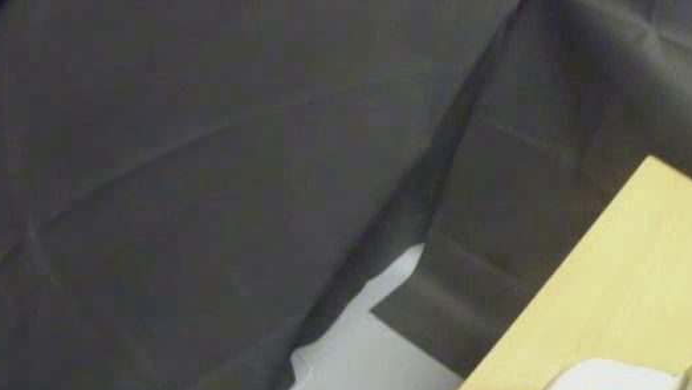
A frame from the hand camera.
The camera sees the spot at pixel (545,311) at a depth of 34.0 cm.
The spot at pixel (568,52) is at a depth of 82.7 cm.
In this image, the spot at pixel (443,143) is behind the spot at pixel (302,185) by roughly 21.0 cm.
Measured from the camera, the spot at pixel (263,92) is 59.2 cm away.
From the lens, the spot at pixel (358,113) is about 73.8 cm away.
